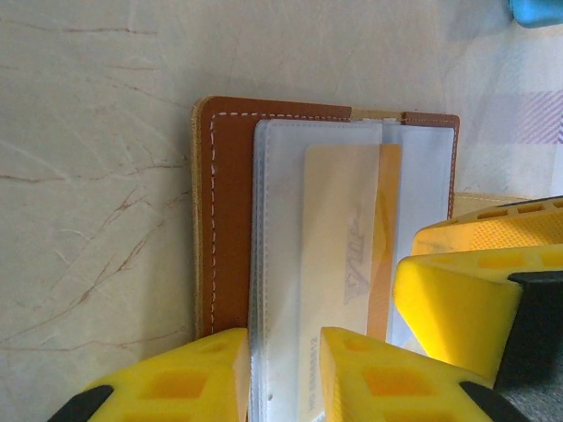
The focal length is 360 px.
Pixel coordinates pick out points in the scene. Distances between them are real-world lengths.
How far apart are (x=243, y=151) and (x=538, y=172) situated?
0.492 metres

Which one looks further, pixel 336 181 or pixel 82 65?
pixel 336 181

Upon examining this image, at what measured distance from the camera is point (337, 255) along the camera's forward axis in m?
0.109

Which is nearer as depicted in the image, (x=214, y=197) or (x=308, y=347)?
(x=214, y=197)

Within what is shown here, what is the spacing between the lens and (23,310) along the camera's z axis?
2.37 inches

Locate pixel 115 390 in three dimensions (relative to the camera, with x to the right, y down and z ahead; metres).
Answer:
(-0.029, 0.031, 0.062)

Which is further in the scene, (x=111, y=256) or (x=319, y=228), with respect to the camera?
(x=319, y=228)

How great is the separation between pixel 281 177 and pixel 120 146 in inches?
1.43

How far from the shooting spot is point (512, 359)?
0.254ft

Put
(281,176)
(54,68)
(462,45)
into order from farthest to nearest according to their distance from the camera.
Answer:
(462,45), (281,176), (54,68)

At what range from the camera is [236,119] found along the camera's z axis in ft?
0.256

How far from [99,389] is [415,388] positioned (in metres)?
0.057

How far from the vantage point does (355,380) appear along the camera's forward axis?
0.064 meters

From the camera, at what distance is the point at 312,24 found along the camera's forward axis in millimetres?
104

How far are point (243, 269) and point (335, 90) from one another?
66 mm

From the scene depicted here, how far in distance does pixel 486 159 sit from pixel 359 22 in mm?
186

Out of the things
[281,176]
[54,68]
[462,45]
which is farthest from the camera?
[462,45]

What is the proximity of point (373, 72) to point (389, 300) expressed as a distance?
0.086 m

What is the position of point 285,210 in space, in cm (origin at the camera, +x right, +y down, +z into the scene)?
(0.1, 0.0, 9.0)

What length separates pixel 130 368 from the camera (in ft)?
0.228

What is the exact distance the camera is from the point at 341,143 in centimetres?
10.3

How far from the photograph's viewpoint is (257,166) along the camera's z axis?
0.271ft

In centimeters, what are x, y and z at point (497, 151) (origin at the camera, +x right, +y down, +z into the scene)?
(16.7, -4.6, 27.9)
